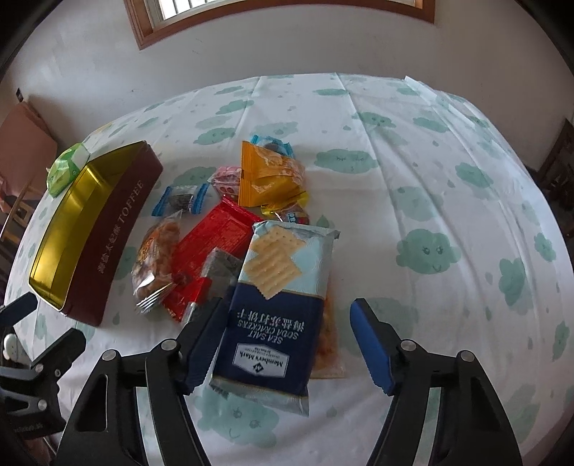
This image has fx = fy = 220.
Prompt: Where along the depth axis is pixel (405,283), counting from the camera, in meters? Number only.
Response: 0.155

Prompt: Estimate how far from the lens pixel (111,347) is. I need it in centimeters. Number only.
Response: 14.6

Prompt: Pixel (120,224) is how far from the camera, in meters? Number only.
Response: 0.194

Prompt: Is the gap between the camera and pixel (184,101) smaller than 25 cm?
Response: No.

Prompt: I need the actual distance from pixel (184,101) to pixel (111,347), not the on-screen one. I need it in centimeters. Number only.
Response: 50.8

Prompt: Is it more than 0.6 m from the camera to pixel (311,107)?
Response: No.

